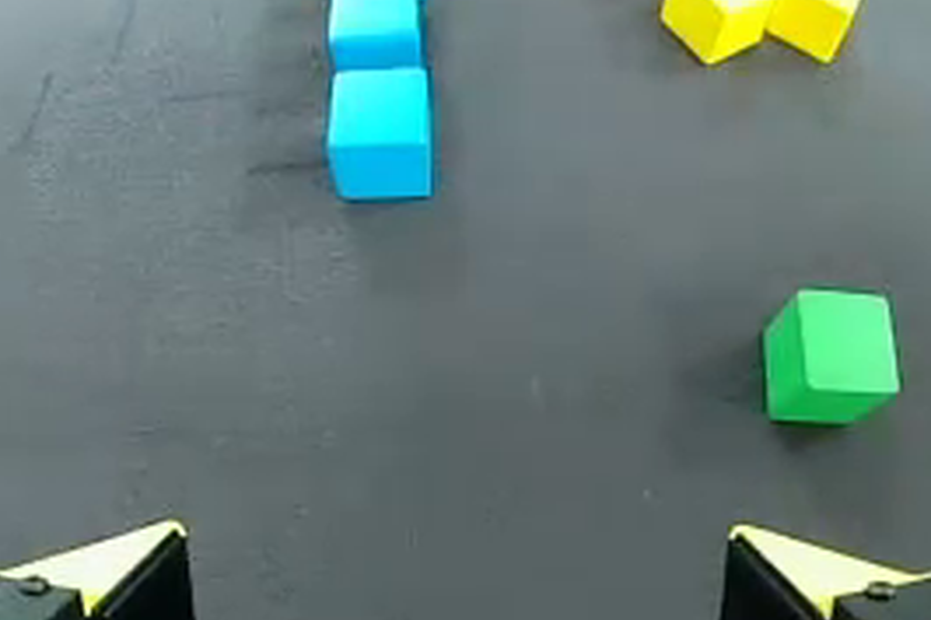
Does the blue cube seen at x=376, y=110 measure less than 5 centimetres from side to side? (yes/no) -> Yes.
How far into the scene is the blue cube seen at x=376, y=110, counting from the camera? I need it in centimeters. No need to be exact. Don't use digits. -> Twenty-two centimetres.
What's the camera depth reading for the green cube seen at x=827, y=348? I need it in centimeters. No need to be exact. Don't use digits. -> Eighteen centimetres.
